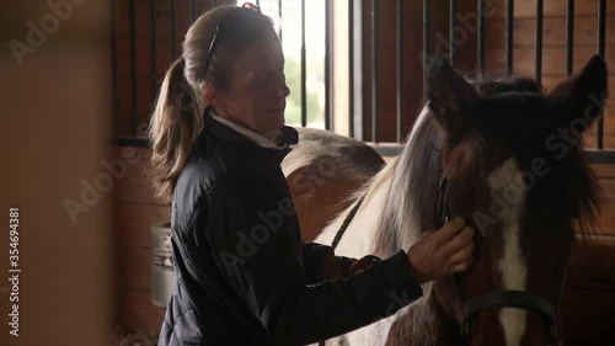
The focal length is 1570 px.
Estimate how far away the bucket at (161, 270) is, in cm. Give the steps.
Edges: (161, 222), (162, 308)
Physical size ≈ 28.6 cm
Apparent size = √((162 − 161)² + (308 − 222)²) = 86 px
Depth = focal length × physical size ÷ apparent size = 1570 × 28.6 ÷ 86 = 522.1 cm
